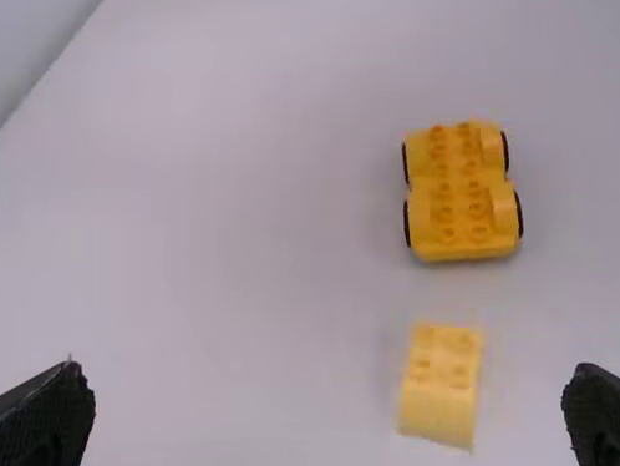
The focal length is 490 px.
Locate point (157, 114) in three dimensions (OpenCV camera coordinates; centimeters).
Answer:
(-13.6, -10.7, 43.3)

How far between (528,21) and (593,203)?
7.24 inches

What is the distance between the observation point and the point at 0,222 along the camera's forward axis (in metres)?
0.40

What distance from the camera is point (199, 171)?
0.37 meters

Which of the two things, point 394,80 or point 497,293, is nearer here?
point 497,293

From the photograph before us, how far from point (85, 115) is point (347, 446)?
0.39 m

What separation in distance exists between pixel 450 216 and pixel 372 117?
0.13m

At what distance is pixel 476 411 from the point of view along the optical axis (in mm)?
221

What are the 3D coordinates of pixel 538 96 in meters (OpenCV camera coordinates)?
(0.156, -0.093, 0.322)

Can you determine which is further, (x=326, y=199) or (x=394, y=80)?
(x=394, y=80)

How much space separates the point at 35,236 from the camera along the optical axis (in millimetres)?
379

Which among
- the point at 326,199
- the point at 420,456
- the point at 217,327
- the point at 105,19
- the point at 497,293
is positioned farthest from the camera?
the point at 105,19

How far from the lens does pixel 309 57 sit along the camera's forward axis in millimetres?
421

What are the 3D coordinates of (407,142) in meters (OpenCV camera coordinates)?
(0.059, -0.054, 0.289)

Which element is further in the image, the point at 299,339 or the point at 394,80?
the point at 394,80

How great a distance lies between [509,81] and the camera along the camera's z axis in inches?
13.30

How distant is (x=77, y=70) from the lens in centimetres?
52.6

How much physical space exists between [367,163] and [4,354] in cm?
26.7

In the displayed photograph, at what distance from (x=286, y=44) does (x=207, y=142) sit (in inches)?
5.14

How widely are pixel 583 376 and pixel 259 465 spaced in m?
0.18

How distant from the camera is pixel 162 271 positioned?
12.67 inches

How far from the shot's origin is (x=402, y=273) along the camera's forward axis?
0.27 metres

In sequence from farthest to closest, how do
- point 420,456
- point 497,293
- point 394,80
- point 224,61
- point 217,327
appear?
1. point 224,61
2. point 394,80
3. point 217,327
4. point 497,293
5. point 420,456
